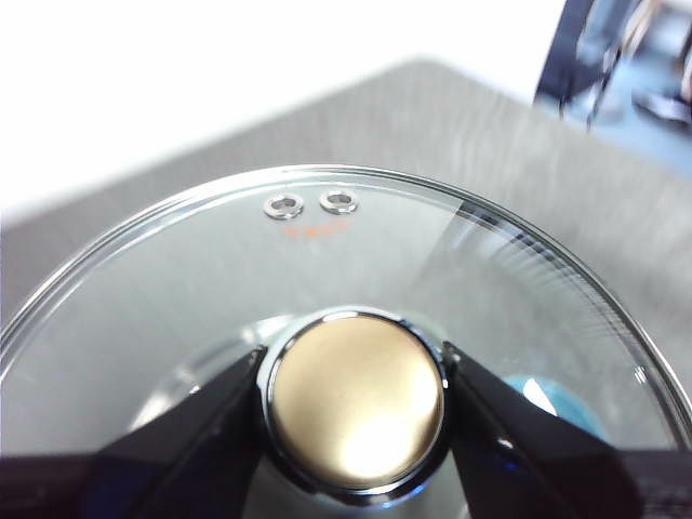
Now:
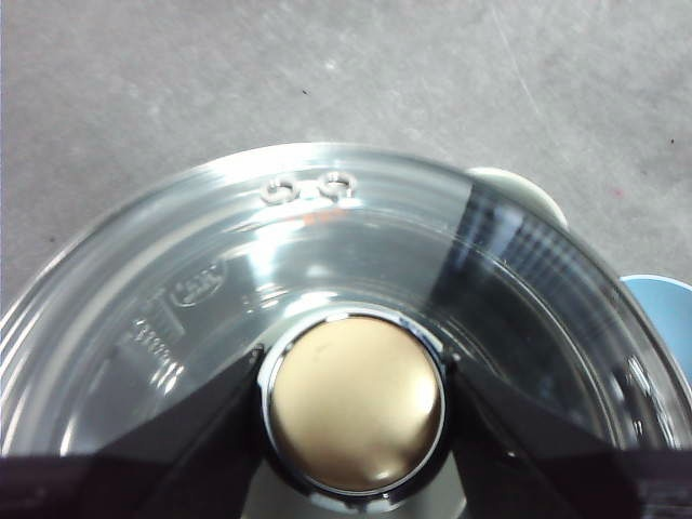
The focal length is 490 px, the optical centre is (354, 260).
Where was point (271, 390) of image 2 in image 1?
moved
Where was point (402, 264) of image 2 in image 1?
hidden
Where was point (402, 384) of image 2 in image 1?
moved
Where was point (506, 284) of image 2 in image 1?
hidden
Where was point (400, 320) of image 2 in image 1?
moved
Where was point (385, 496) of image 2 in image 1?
moved
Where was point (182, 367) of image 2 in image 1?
hidden
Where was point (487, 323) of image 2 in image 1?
hidden
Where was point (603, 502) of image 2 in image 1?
on the gripper
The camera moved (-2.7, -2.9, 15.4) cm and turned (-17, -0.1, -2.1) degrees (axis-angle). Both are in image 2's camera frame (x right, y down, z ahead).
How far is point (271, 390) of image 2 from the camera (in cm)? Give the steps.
In image 1: it moved, so can't triangulate
Depth ≈ 10.5 cm
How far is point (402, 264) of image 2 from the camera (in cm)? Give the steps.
In image 1: hidden, so can't triangulate
Depth ≈ 19.8 cm
